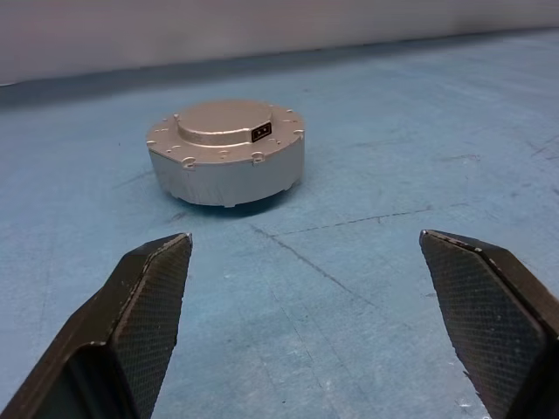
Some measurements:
**Question:** What's the camera depth reading for the housing at [225, 163]? A rough figure will do.
**Answer:** 19 centimeters.

**Question:** What's the camera depth reading for the spot at [136, 199]? A rough figure will do.
**Answer:** 23 centimeters.

**Question:** What's the camera depth reading for the spot at [395, 126]? A rough figure will do.
**Answer:** 31 centimeters.

**Question:** What's the camera depth reading for the spot at [39, 248]? A rough figure will do.
**Answer:** 19 centimeters.

**Question:** What's the camera depth reading for the spot at [471, 339]? A rough figure will do.
**Answer:** 8 centimeters.

**Question:** What's the camera depth reading for the spot at [275, 241]? A rough figure will do.
**Answer:** 19 centimeters.

**Question:** depth from camera for the spot at [135, 264]
A rough figure will do.
**Answer:** 8 centimeters.

